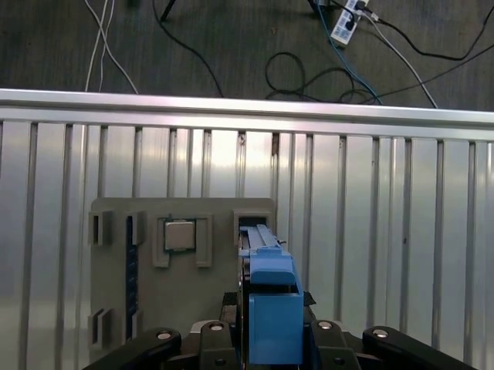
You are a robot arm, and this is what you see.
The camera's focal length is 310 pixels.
Give the 3D coordinates of the grey fixture relative to the camera origin, in cm, with the axis convention x right, y up, z forward. (-3.1, -11.8, 34.3)
In cm, what is the displacement from the camera's optical center to the small square processor chip? Use the axes x right, y up, z forward. (-7.2, -5.0, 33.4)
Tell me the x, y and z of the disk as seen from the camera, in cm, with x right, y up, z forward. (1.0, -4.5, 11.9)
